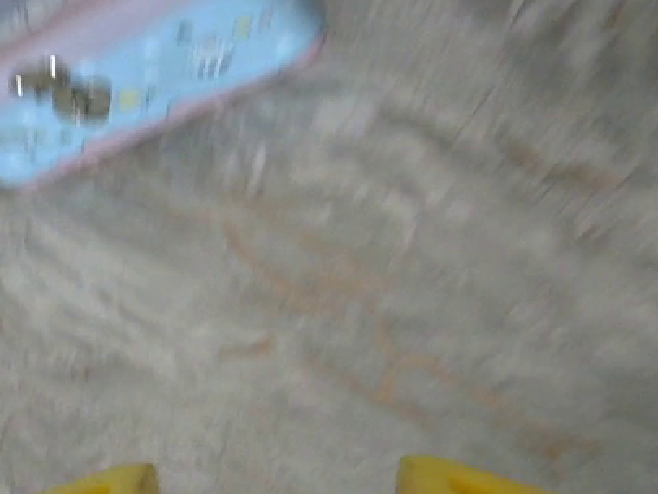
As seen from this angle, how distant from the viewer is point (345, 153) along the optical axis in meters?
0.227

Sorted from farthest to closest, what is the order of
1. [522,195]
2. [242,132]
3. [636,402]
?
[242,132] → [522,195] → [636,402]

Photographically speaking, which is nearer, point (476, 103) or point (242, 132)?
point (476, 103)

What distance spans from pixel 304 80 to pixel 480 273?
3.86 inches

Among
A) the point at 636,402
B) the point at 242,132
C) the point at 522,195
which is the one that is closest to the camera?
the point at 636,402

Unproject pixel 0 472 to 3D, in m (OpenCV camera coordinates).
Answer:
(-0.143, 0.098, 0.264)

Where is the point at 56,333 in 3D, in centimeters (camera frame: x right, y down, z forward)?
(-11.9, 3.8, 26.6)

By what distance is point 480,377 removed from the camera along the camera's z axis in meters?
0.196

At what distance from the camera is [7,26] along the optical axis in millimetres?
197

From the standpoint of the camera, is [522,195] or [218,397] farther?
[218,397]

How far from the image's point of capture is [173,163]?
0.842 ft

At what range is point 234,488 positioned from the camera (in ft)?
0.723

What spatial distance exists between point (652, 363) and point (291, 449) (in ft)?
0.370

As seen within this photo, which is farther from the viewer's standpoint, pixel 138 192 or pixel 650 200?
pixel 138 192

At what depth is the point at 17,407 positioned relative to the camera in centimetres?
26.7

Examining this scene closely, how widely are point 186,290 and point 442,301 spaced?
0.099 metres

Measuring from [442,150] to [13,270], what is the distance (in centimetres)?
20.1

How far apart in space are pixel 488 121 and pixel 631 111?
41 mm

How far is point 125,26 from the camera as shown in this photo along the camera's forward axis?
193mm

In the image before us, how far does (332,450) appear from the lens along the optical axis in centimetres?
20.9

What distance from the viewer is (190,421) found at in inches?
9.12

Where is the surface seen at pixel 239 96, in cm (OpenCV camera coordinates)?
(-3.6, -6.0, 25.0)

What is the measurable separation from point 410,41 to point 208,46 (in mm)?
70
